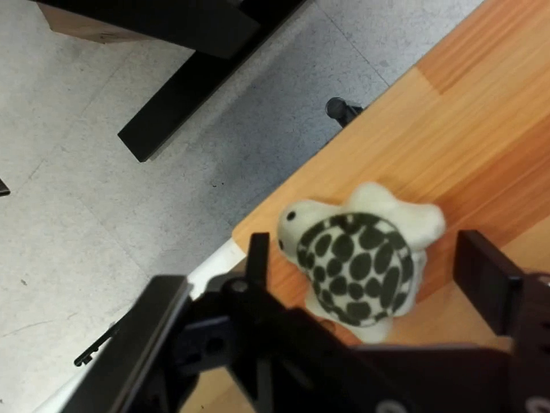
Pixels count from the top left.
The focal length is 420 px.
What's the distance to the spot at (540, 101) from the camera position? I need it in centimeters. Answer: 14.9
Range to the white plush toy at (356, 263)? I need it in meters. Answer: 0.144
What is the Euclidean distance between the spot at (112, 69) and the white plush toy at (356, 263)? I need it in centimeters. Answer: 81.2
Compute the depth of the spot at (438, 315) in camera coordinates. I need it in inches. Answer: 7.0
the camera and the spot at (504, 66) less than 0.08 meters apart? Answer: no
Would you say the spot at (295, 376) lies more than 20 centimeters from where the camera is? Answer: no
